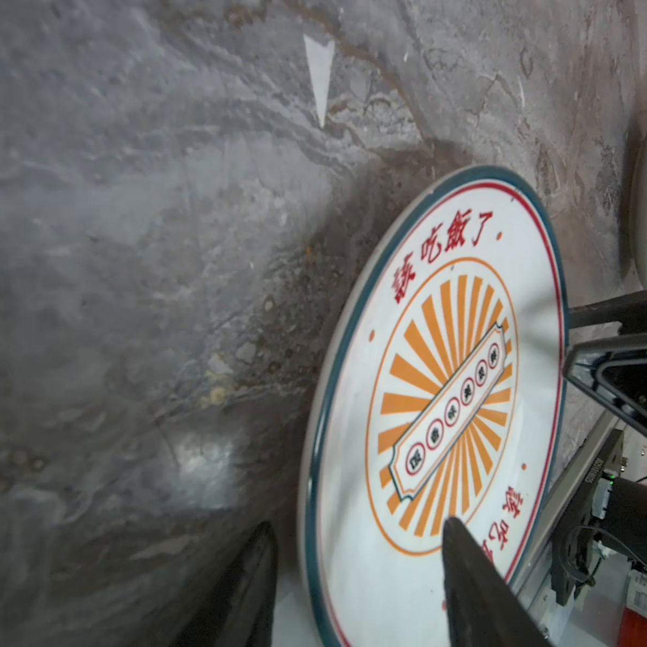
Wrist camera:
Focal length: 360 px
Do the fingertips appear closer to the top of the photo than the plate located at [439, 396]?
No.
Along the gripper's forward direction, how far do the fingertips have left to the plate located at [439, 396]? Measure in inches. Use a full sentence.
The forward distance from the fingertips along the gripper's axis to the plate located at [439, 396] is 2 in.
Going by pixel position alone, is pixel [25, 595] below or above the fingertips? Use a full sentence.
In the camera image, pixel [25, 595] is below the fingertips.
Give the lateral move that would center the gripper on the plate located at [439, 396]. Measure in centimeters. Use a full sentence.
The horizontal offset in the image from the tool tip to the plate located at [439, 396] is 3 cm right.
